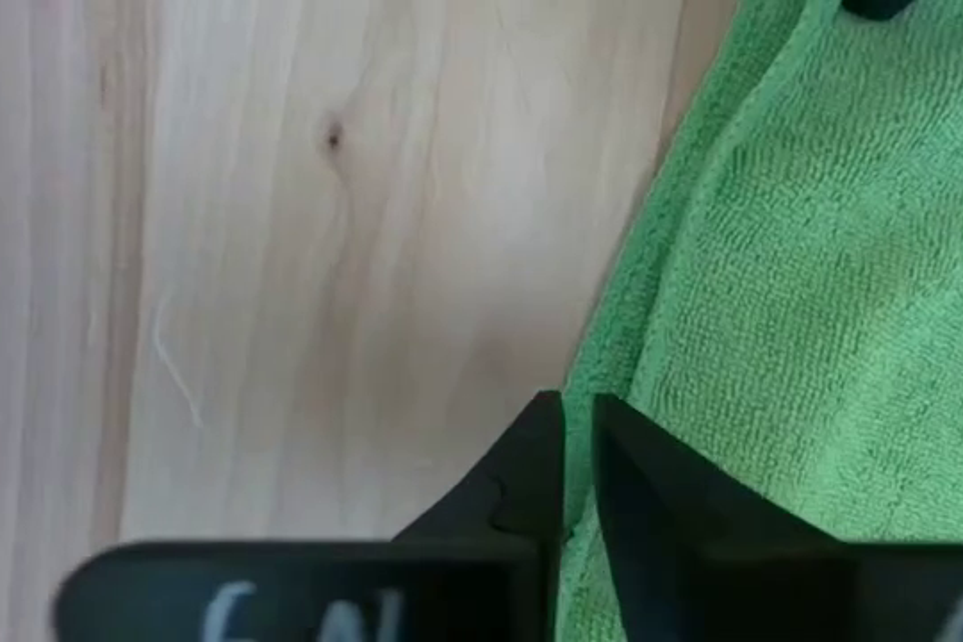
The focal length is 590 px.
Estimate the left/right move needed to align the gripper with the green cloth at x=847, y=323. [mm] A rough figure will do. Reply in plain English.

Close to 56 mm right.

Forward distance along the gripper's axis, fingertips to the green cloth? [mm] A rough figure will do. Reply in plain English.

19 mm.

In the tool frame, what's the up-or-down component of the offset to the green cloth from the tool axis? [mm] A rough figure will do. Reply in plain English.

A correction of 12 mm up.

